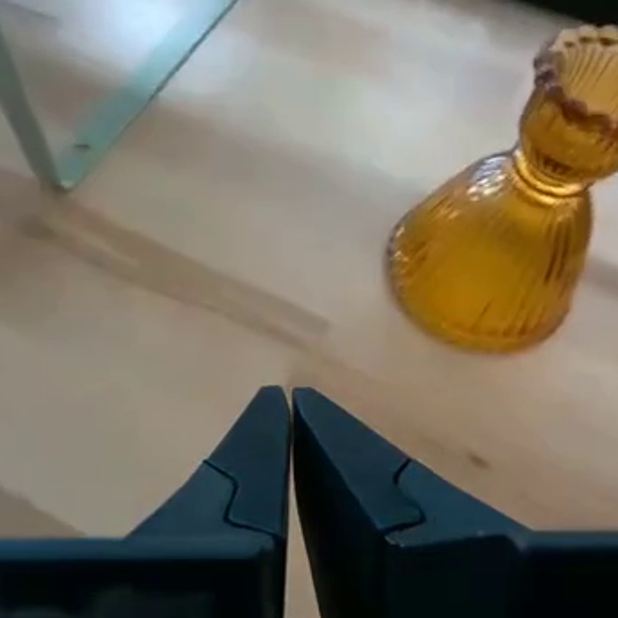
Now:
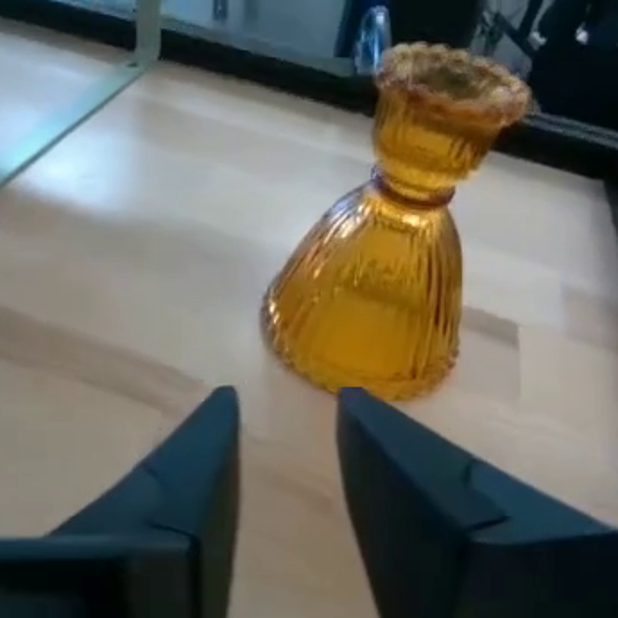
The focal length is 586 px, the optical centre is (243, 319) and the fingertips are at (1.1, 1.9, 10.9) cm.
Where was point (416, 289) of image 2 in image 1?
[540, 256]
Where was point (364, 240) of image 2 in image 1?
[499, 203]
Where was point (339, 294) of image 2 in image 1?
[465, 247]
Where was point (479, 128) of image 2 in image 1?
out of view
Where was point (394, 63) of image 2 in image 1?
[556, 53]
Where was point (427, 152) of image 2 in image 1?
[569, 145]
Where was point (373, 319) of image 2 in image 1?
[493, 279]
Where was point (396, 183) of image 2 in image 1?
[535, 165]
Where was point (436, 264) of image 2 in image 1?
[563, 237]
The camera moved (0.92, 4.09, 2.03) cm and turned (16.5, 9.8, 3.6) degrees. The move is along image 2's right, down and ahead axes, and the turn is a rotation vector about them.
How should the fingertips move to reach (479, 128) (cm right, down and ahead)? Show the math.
Match in image 1: out of view, so can't triangulate
Depth ≈ 14.0 cm
Right of the camera = (x - centre x) * depth / focal length = (479 - 243) * 14.0 / 586 = 5.6 cm
Down from the camera = (y - centre y) * depth / focal length = (128 - 319) * 14.0 / 586 = -4.6 cm
From the fingertips = (right, down, depth) - fingertips = (5.6, -4.6, 14.0) - (1.1, 1.9, 10.9) = (4.5, -6.5, 3.1) cm
Is that point where the fingertips would close? no
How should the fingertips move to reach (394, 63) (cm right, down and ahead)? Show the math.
Match in image 1: (556, 53)
Lens distortion: small
Corrected for the turn = (556, 53) rotated by (-16.5, -9.8, -3.6) degrees = (408, 235)
Disparity in y = 235 - 63 = 172 px
Pixels from centre = 235 - 319 = -84 px
Depth = (focal length * move down - pixels from centre * move ahead) / disparity = (586 * 4.09 - (-84) * 2.03) / 172 = (2396.74 - (-170.52)) / 172 = 2567.26 / 172 = 14.9 cm
Right of the camera = (x - centre x) * depth / focal length = (394 - 243) * 14.9 / 586 = 3.8 cm
Down from the camera = (y - centre y) * depth / focal length = (63 - 319) * 14.9 / 586 = -6.5 cm
From the fingertips = (right, down, depth) - fingertips = (3.8, -6.5, 14.9) - (1.1, 1.9, 10.9) = (2.7, -8.4, 4.0) cm
Is that point where the fingertips would close? no
